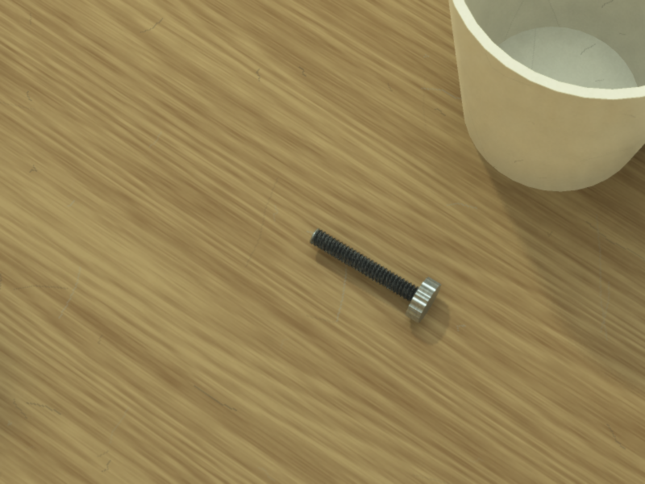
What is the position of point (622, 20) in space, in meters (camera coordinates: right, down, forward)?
(0.099, -0.073, 0.527)

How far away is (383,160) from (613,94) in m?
0.12

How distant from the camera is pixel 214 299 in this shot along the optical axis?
0.51 m

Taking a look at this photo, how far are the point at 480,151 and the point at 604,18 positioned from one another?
61 mm

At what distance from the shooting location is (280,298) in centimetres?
51.4

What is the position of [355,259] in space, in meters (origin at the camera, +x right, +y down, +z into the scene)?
(0.010, 0.006, 0.508)

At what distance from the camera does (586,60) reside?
21.22 inches

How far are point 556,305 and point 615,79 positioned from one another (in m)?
0.08

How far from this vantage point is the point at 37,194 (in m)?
0.53

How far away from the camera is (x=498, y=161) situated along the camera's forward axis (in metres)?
0.52

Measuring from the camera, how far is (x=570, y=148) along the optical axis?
1.566 ft

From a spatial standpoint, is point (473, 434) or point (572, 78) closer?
point (473, 434)

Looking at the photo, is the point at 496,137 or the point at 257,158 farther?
the point at 257,158

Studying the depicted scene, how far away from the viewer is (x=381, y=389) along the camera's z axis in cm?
50.3

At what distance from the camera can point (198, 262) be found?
1.699 feet

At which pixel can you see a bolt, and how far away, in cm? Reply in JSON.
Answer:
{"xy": [381, 275], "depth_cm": 50.7}

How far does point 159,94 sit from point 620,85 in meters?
0.16
